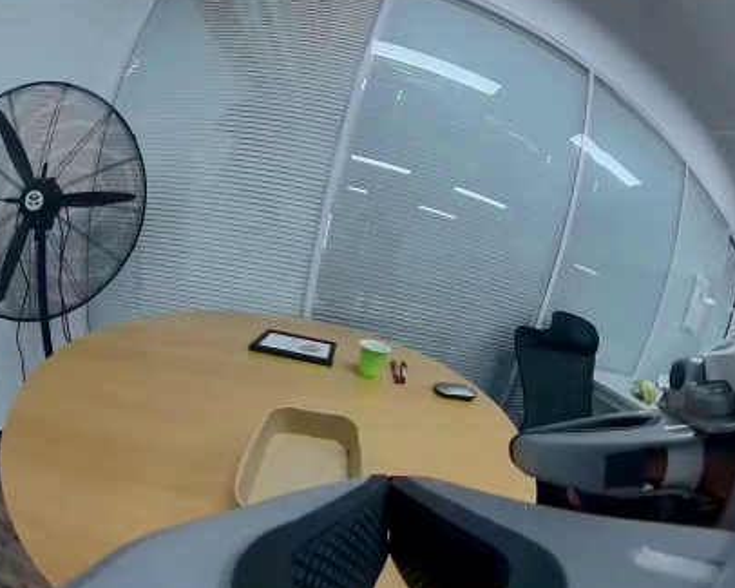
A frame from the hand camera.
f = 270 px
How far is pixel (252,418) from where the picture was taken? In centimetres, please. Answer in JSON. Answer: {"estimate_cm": 36.4}
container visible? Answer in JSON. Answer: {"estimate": true}
